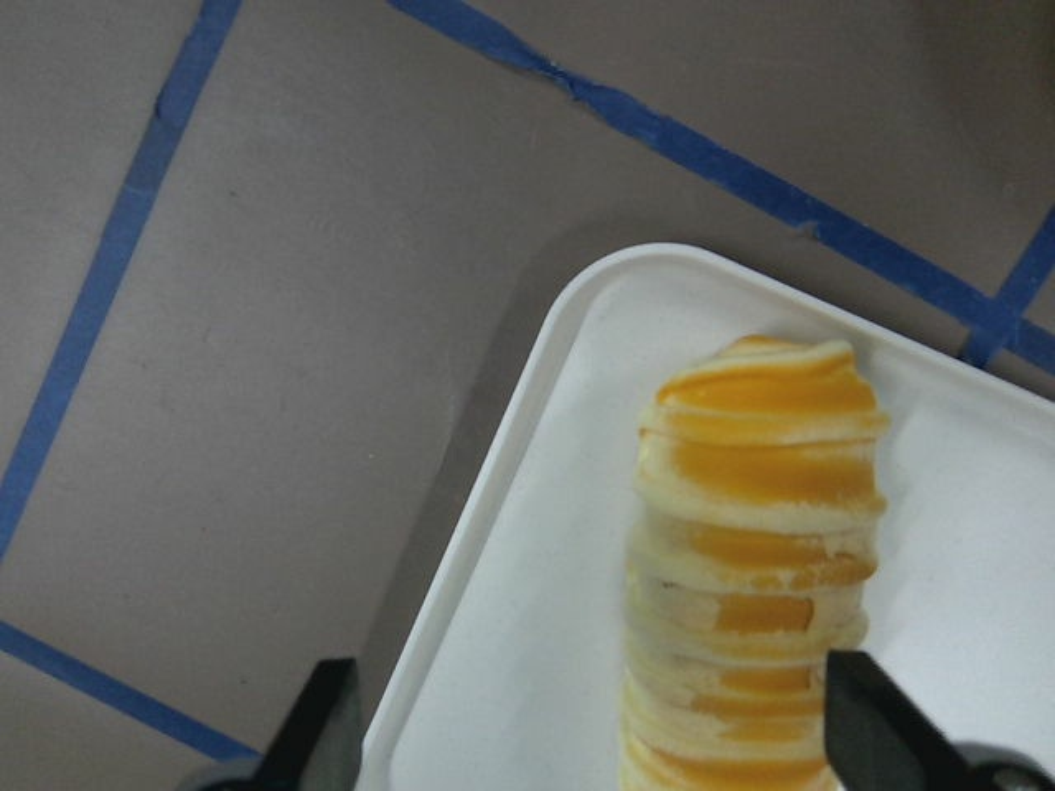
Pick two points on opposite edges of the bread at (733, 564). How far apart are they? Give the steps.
Real size ≈ 6.4 cm
Edge pixels: (625, 560), (873, 571)
Apparent size = sqrt((873 - 625)^2 + (571 - 560)^2) = 248 px
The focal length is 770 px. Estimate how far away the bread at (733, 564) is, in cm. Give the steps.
Distance from the camera = focal length * real size / apparent size = 770 * 6.4 / 248 = 19.9 cm
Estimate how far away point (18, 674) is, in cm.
25.2
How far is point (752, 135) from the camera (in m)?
0.213
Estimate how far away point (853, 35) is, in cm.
20.7
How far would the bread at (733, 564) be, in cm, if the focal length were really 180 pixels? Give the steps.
Distance from the camera = focal length * real size / apparent size = 180 * 6.4 / 248 = 4.6 cm
